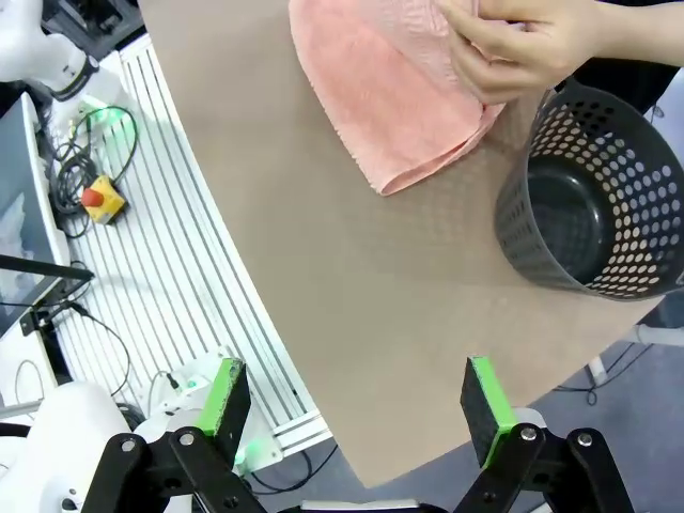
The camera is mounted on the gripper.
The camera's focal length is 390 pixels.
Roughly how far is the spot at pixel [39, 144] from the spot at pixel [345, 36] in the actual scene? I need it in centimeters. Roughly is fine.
I get 85 centimeters.
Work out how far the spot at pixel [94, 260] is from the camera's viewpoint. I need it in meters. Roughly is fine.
Around 0.75 meters.
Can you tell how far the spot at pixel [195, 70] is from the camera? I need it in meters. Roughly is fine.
It's roughly 0.61 meters from the lens.
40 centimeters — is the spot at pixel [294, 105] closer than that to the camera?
no
